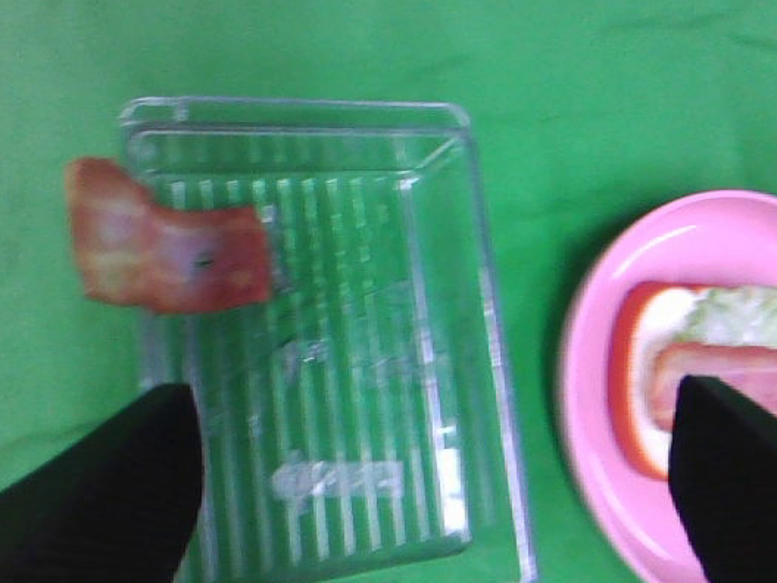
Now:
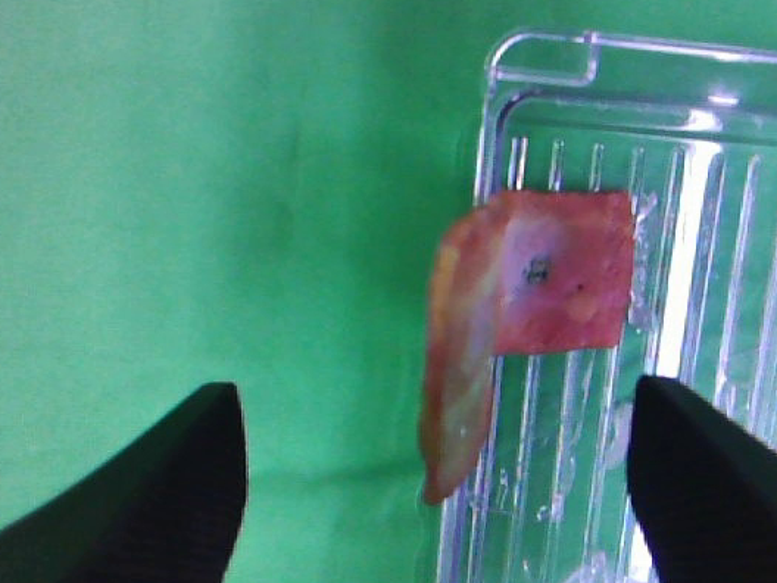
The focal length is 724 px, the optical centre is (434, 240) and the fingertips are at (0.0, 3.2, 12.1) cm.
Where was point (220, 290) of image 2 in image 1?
out of view
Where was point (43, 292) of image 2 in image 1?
out of view
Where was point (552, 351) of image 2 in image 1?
[223, 308]
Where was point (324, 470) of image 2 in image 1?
[69, 427]
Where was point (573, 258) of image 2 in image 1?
[226, 250]
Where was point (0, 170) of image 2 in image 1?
out of view
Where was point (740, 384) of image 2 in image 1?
[362, 318]
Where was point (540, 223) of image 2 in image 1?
[198, 230]
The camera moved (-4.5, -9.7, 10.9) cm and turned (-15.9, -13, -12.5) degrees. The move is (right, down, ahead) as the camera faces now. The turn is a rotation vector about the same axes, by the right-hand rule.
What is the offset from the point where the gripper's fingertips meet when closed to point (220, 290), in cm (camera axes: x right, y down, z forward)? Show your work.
In image 1: out of view, so can't triangulate
Depth by eye ≈ 19.2 cm
Right of the camera = (x - centre x) * depth / focal length = (220 - 434) * 19.2 / 724 = -5.7 cm
Down from the camera = (y - centre y) * depth / focal length = (290 - 240) * 19.2 / 724 = 1.3 cm
From the fingertips = (right, down, depth) - fingertips = (-5.7, 1.3, 19.2) - (0.0, 3.2, 12.1) = (-5.7, -1.9, 7.1) cm
If I closed now, would that point be between the fingertips? no
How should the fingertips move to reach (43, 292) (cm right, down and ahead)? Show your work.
In image 1: out of view, so can't triangulate
Depth by eye ≈ 18.7 cm
Right of the camera = (x - centre x) * depth / focal length = (43 - 434) * 18.7 / 724 = -10.1 cm
Down from the camera = (y - centre y) * depth / focal length = (292 - 240) * 18.7 / 724 = 1.3 cm
From the fingertips = (right, down, depth) - fingertips = (-10.1, 1.3, 18.7) - (0.0, 3.2, 12.1) = (-10.1, -1.9, 6.6) cm
If I closed now, would that point be between the fingertips? no
